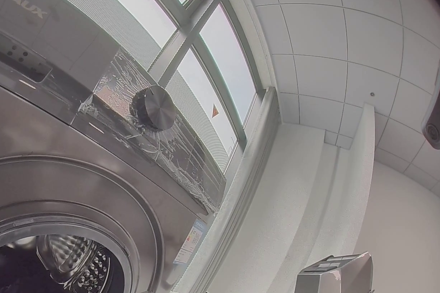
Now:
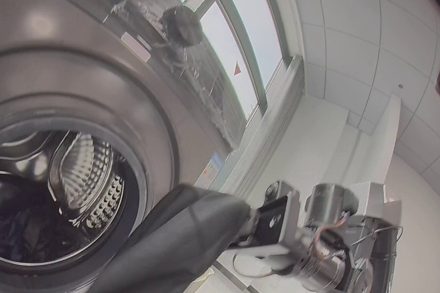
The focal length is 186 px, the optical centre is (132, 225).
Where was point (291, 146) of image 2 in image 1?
[273, 177]
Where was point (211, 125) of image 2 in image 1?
[190, 197]
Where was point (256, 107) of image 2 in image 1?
[236, 144]
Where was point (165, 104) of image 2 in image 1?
[142, 191]
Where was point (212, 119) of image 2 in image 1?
[190, 192]
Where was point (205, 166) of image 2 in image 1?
[188, 234]
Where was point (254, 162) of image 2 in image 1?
[240, 198]
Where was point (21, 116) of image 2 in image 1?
[2, 226]
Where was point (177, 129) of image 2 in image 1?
[156, 210]
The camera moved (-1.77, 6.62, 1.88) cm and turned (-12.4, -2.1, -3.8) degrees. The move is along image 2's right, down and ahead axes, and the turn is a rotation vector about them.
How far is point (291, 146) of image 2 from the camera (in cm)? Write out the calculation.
Match in image 1: (273, 177)
Lens distortion: too large to triangulate
Depth by eye ≈ 181.1 cm
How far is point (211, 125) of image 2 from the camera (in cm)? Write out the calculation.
Match in image 1: (190, 197)
Lens distortion: too large to triangulate
Depth by eye ≈ 29.9 cm
